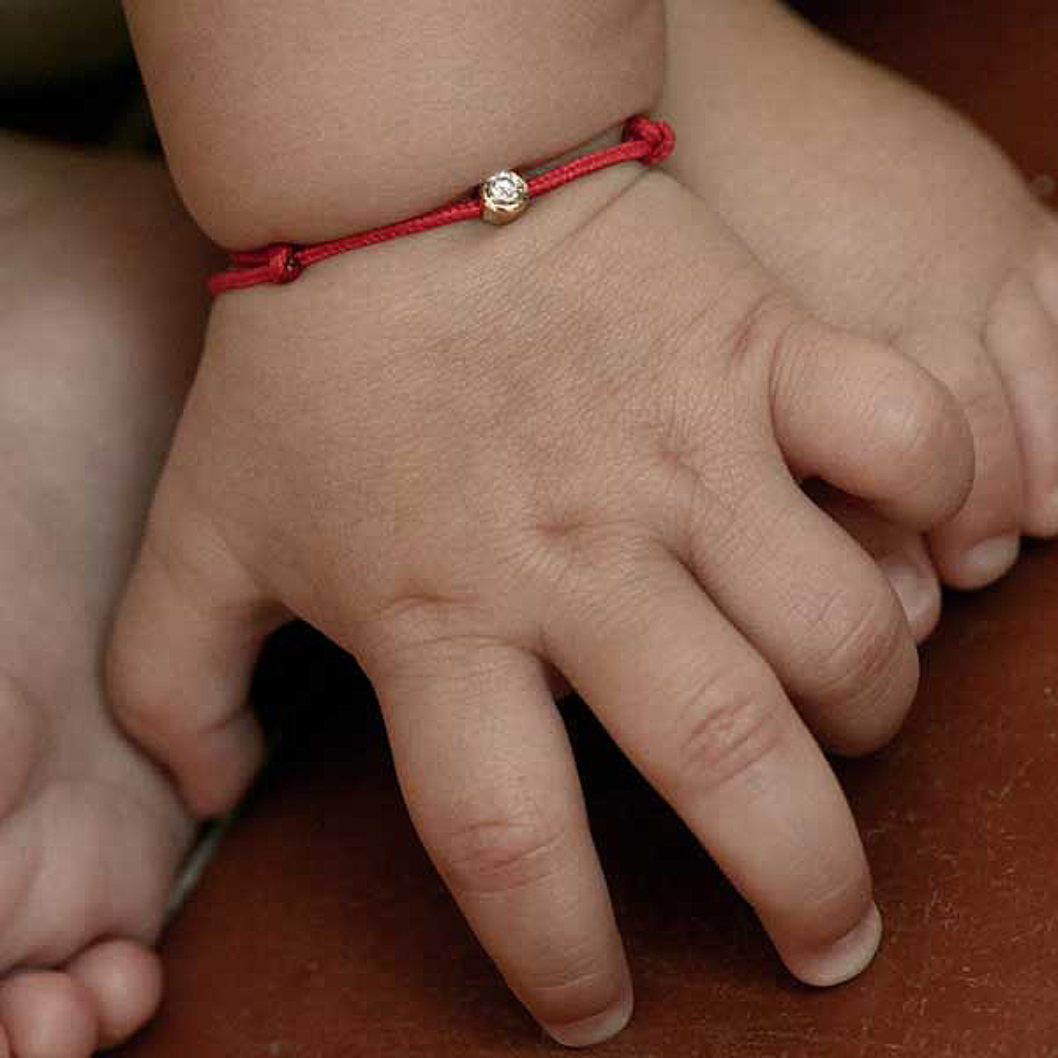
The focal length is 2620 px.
Estimate the actual length of the red string bracelet @ (480, 207). Use centimeters. Reply in plain English.
The real-world length of the red string bracelet @ (480, 207) comes to approximately 4.1 cm.
Depth reading at the red string bracelet @ (480, 207) in centimeters? Reply in plain English.
As far as I can tell, the red string bracelet @ (480, 207) is 21.4 cm from the camera.
